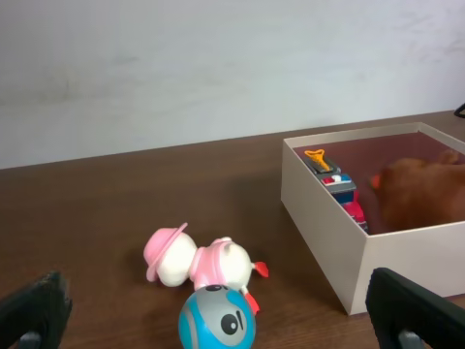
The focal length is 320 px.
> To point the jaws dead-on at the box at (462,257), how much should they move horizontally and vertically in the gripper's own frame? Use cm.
Right: 19.9 cm / down: 10.1 cm.
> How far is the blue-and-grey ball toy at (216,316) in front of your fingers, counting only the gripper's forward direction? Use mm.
83 mm.
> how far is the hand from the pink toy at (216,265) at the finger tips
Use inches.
7.7 in.
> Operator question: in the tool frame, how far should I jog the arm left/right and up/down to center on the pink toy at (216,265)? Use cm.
Left: 0.4 cm / down: 12.6 cm.
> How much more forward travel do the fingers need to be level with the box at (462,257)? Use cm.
13.0 cm.
